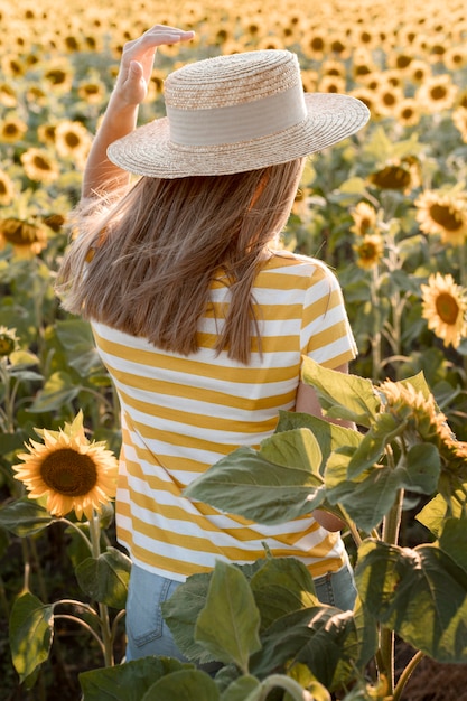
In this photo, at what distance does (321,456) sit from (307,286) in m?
0.33

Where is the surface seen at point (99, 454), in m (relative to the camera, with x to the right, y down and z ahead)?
(-0.21, 0.16, 1.59)

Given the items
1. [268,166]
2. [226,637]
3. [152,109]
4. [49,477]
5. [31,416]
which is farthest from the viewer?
[152,109]

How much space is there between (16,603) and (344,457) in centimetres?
90

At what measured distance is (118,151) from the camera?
152 centimetres

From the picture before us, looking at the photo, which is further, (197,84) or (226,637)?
(197,84)

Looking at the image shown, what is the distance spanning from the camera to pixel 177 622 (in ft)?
3.24

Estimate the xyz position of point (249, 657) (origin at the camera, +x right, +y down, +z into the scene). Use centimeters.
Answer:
(1, 25, 84)

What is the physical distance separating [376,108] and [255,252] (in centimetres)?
381

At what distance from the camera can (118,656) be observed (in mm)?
2408

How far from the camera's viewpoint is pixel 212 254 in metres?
1.27

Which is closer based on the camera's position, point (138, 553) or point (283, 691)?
point (283, 691)

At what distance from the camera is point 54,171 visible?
4.11 metres

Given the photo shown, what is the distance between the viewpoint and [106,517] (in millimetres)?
1754

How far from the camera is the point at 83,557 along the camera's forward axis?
215 centimetres

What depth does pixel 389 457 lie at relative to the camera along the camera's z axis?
891 millimetres

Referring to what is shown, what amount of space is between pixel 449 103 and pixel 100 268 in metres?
4.36

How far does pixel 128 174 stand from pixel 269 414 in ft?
2.09

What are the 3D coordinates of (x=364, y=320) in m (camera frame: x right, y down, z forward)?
(0.37, -0.08, 2.91)

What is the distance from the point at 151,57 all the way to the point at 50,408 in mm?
1061

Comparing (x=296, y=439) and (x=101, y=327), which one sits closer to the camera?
(x=296, y=439)

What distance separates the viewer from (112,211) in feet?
4.72

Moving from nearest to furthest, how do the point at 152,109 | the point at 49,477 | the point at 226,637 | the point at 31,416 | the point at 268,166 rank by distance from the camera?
1. the point at 226,637
2. the point at 268,166
3. the point at 49,477
4. the point at 31,416
5. the point at 152,109
